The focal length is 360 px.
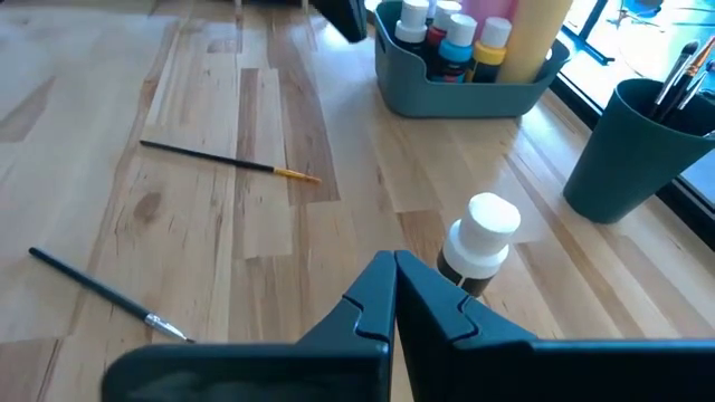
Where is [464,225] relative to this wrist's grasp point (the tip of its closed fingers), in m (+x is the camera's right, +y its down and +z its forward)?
(0.042, -0.006, 0.082)

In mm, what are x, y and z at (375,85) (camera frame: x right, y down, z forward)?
(13, -144, 451)

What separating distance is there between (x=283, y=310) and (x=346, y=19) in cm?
20.4

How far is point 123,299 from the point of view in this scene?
9.00 inches

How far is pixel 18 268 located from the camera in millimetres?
238

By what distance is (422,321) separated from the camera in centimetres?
7.3

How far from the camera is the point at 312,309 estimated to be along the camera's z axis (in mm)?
242

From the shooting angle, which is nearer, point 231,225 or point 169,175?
point 231,225

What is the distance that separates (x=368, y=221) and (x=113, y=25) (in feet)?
1.52

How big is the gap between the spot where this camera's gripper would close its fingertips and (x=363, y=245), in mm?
175

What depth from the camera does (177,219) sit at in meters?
0.28

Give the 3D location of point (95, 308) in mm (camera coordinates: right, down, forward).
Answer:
(-170, 68, 226)

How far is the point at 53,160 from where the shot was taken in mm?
306

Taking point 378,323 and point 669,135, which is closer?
point 378,323

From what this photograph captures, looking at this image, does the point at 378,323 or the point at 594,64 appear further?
the point at 594,64

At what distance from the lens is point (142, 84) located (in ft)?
1.30

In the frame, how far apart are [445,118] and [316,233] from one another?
22.0cm

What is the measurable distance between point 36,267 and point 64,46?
333 millimetres

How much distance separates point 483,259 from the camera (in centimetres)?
19.1

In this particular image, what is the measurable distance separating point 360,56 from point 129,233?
0.36 metres

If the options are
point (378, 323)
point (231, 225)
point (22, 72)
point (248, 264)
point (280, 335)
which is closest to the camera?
point (378, 323)

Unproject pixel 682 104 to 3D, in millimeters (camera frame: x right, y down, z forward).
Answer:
(253, -77, 287)

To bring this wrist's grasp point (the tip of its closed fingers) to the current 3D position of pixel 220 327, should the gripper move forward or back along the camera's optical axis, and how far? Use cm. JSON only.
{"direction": "forward", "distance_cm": 11.8}

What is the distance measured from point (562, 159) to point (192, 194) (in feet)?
1.21

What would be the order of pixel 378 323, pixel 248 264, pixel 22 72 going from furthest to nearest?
pixel 22 72 > pixel 248 264 > pixel 378 323

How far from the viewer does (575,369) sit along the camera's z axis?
3.5cm

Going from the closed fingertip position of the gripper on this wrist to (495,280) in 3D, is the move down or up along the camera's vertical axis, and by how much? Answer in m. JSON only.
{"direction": "down", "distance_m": 0.042}
